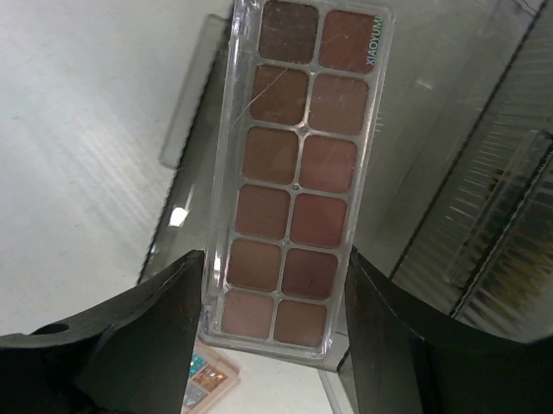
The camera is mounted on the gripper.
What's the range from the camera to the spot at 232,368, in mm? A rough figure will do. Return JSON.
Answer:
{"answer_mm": 270}
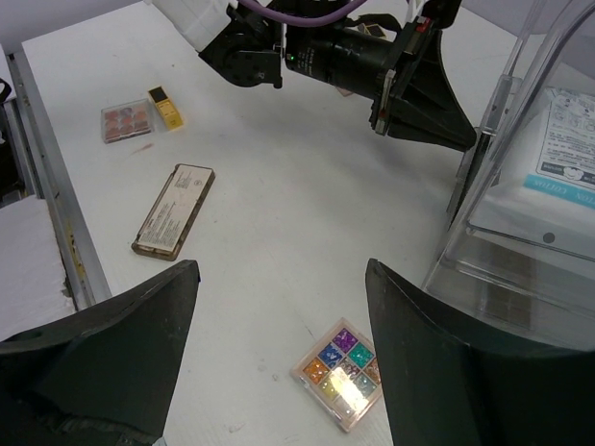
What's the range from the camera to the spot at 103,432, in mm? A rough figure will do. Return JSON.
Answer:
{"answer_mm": 79}
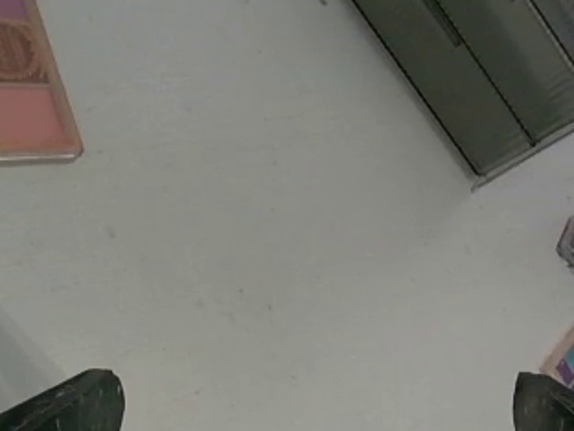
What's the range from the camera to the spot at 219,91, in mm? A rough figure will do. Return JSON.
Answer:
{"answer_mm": 425}
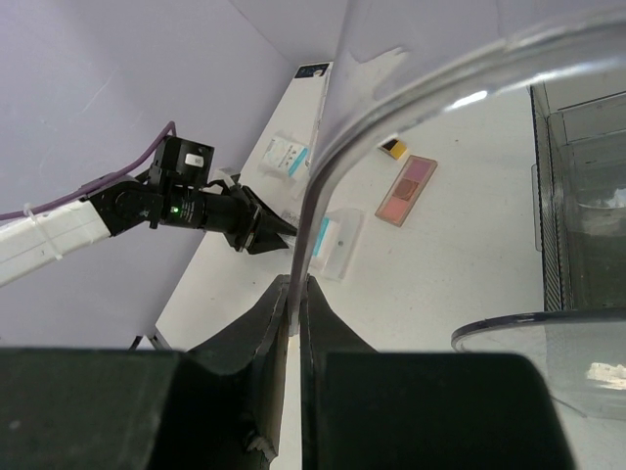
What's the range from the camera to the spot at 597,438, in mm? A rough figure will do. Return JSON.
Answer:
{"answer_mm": 314}
